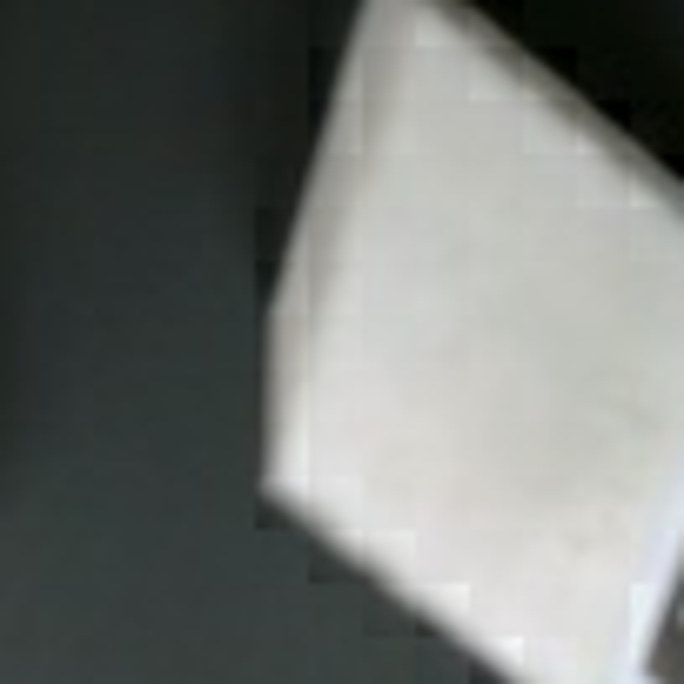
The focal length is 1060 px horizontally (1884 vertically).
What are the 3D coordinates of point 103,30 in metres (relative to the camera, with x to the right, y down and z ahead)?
(-0.029, -0.022, 0.129)

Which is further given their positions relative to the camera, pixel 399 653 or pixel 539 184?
pixel 399 653

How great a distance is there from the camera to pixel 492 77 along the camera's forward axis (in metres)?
0.104

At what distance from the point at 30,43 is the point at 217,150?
0.025m

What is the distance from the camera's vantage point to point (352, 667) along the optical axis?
147 mm

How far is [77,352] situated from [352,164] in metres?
0.045

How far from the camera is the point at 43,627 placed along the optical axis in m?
0.143

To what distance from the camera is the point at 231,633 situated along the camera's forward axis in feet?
0.475

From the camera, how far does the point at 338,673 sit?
5.79 inches

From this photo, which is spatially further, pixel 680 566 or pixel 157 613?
pixel 157 613

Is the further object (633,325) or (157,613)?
(157,613)

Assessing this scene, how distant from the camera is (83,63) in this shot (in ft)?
0.424

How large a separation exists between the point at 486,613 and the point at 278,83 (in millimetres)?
45

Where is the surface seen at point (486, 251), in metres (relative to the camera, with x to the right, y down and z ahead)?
(0.014, -0.005, 0.106)

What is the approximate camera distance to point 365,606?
14.6 centimetres

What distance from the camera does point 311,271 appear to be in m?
0.115

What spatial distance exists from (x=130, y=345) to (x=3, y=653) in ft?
0.104

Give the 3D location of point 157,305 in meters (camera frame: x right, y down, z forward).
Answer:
(-0.024, -0.003, 0.136)

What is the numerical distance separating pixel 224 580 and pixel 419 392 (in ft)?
0.148

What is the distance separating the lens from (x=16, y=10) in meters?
0.127

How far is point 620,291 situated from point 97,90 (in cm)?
6.3
